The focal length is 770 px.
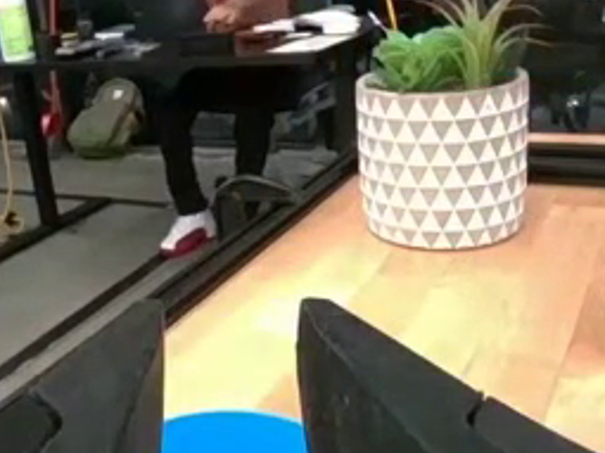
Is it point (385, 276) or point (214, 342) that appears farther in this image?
point (385, 276)

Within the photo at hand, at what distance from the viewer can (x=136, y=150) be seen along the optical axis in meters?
3.741

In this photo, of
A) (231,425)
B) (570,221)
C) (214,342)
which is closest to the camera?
(231,425)

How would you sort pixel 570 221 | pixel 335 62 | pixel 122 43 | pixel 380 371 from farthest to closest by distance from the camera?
pixel 122 43 → pixel 335 62 → pixel 570 221 → pixel 380 371

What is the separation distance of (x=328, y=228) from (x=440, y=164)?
12.4cm

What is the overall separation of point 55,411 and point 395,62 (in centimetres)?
59.5

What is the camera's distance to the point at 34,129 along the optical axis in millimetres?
2875

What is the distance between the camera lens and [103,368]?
7.8 cm

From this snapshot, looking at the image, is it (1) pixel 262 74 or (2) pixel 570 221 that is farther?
(1) pixel 262 74

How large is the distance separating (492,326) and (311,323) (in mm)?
440

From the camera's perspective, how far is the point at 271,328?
53.0 centimetres

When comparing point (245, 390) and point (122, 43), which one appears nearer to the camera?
point (245, 390)

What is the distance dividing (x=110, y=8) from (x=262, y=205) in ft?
9.653

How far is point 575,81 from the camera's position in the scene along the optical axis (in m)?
1.370

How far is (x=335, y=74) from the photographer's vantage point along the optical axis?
2.183 m

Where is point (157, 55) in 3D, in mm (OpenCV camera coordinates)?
(-417, -489, 2154)

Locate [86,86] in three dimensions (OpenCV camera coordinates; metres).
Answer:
(-1.036, -0.670, 3.549)

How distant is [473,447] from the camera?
6.9 cm

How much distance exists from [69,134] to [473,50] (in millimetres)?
3100

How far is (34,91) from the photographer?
9.272 ft

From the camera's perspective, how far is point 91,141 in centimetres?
341.1

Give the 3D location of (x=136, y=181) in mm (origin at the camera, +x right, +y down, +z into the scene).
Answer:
(-778, -209, 3501)

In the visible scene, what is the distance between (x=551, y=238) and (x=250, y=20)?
1.777 metres
